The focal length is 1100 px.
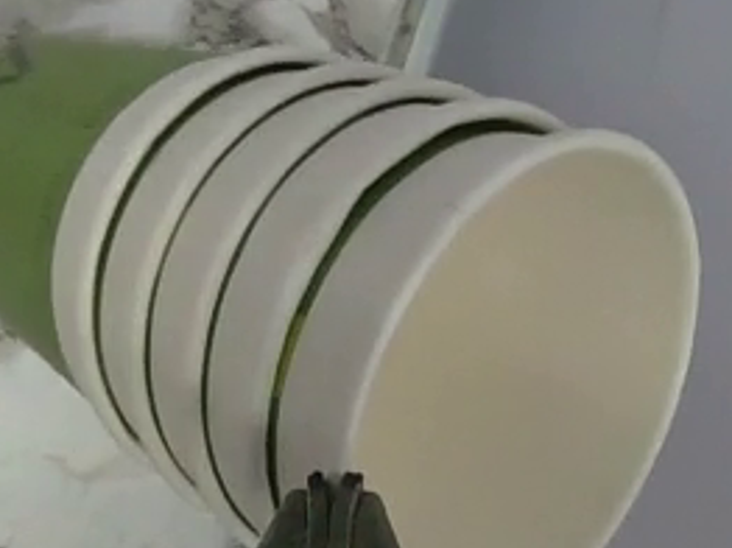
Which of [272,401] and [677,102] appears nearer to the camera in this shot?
[272,401]

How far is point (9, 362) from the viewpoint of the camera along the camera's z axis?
0.38 meters

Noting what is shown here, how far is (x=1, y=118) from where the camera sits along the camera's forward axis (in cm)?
23.6

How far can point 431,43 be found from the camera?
43.6 centimetres

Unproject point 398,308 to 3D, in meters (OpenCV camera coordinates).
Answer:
(0.004, 0.005, 0.143)

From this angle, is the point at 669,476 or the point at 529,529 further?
the point at 669,476

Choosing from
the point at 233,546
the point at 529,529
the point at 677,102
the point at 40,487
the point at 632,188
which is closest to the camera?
the point at 632,188

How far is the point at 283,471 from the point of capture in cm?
15.4

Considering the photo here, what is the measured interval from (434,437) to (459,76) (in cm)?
26.3

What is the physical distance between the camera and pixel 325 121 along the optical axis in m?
0.17

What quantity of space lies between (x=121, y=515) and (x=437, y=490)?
0.787 ft

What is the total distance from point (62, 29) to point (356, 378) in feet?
0.81

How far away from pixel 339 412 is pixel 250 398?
2.0cm

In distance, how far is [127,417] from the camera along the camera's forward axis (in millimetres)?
194

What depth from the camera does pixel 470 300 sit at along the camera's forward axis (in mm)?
203

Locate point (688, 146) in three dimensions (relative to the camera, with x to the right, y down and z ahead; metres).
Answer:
(0.103, -0.040, 0.351)

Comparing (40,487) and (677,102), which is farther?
(40,487)

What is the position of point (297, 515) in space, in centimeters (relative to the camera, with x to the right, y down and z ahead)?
(-0.8, 2.8, 12.3)

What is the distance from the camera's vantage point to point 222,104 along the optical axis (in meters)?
0.19

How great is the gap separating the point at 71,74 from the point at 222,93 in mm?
54

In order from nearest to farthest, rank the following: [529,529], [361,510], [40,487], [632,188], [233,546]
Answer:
[361,510] < [632,188] < [529,529] < [40,487] < [233,546]

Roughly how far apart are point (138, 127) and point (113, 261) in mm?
24

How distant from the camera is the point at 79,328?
7.53 inches
